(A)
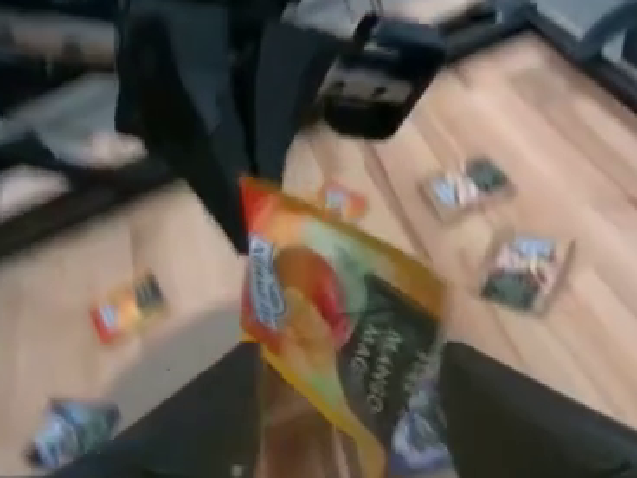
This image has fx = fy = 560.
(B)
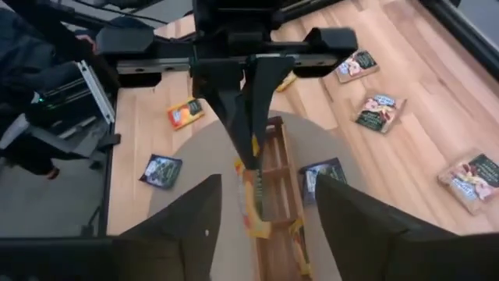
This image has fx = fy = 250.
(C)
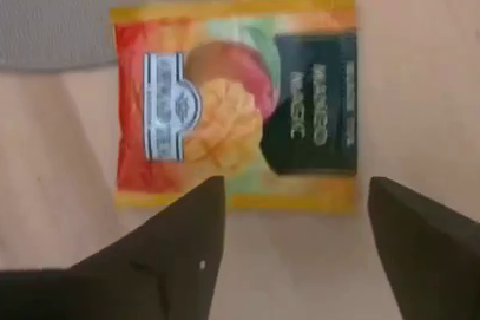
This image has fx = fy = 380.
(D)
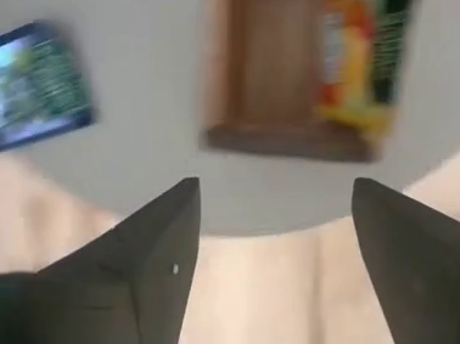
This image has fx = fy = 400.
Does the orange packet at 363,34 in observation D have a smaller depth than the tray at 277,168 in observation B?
Yes

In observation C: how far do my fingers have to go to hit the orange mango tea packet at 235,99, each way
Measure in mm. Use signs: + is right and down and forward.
[-20, -23, 16]

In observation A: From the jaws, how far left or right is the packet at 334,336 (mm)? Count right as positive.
-3

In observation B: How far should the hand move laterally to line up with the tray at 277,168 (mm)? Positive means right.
35

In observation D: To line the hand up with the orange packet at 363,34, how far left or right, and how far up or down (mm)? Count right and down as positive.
[37, -35]

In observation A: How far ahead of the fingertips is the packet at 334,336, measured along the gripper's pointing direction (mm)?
26

